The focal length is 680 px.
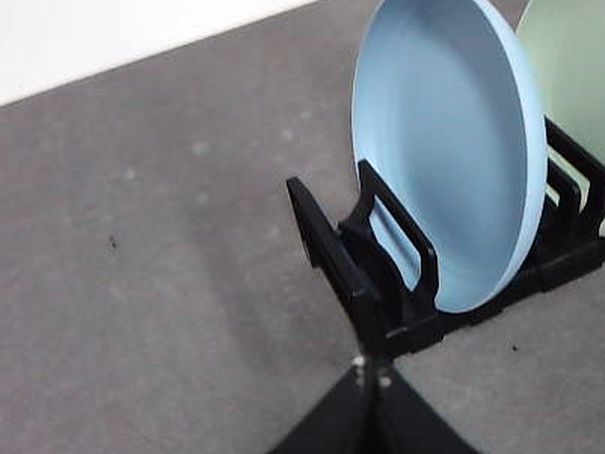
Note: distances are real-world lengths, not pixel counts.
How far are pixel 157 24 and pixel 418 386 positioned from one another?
1.694 ft

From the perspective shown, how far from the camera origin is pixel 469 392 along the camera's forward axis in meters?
0.404

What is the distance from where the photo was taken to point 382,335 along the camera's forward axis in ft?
1.357

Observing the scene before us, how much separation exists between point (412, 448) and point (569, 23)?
448mm

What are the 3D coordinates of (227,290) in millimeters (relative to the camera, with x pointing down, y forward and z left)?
(46, 504, 54)

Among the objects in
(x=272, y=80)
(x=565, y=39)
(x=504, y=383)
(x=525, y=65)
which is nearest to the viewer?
(x=525, y=65)

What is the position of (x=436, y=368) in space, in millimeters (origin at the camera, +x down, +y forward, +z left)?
(89, 420, -84)

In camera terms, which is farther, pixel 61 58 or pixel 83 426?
pixel 61 58

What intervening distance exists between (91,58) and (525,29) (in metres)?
0.469

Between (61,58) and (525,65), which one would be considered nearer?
(525,65)

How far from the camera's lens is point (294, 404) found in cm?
42.5

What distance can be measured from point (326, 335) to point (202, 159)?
236 mm

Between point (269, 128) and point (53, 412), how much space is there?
30.2cm

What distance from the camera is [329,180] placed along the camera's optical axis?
1.867ft

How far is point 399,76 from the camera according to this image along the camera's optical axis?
46.4 cm

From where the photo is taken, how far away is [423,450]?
9.1cm

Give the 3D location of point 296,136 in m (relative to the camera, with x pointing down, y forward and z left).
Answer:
(-0.081, 0.619, 0.005)

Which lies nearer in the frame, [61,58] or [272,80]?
[272,80]

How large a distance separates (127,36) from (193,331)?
401 mm

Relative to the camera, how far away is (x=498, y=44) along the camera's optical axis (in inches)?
12.88

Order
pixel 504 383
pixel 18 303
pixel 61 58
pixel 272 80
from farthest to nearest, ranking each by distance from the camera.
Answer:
1. pixel 61 58
2. pixel 272 80
3. pixel 18 303
4. pixel 504 383

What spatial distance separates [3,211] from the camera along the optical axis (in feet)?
2.044

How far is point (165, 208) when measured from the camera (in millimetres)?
584
